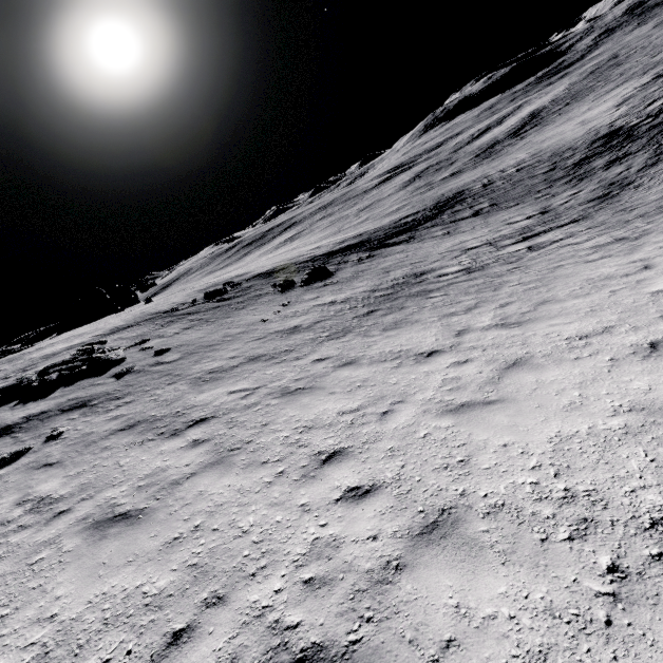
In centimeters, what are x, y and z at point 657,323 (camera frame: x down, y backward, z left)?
(-16, -660, -635)

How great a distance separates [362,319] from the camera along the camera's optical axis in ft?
44.2

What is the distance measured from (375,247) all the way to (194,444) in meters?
24.9

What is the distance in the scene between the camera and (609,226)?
604 inches

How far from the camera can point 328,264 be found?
27.8 m

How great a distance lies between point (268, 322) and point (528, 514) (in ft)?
47.9

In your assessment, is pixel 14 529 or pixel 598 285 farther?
pixel 598 285

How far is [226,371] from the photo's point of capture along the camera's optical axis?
1138cm

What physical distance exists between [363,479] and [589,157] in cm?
3387

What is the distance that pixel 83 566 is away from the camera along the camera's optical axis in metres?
4.54

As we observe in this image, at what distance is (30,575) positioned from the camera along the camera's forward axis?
4624mm

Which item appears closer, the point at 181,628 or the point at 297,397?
the point at 181,628

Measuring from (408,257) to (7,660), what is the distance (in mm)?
23067

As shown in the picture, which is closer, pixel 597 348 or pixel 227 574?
pixel 227 574

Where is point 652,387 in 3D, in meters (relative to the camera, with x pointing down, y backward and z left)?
(0.81, -4.84, -4.60)

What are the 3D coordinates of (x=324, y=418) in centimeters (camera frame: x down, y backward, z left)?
(175, -678, 14)

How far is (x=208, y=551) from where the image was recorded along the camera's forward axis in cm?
424

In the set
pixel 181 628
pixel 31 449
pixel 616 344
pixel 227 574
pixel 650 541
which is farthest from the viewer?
pixel 31 449

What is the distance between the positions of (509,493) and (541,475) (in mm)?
468

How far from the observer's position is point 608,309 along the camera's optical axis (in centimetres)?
794

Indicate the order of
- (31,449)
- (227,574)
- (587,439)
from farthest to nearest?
(31,449), (587,439), (227,574)

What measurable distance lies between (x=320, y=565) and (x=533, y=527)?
2220 mm

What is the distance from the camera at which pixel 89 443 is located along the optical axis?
8.42 metres
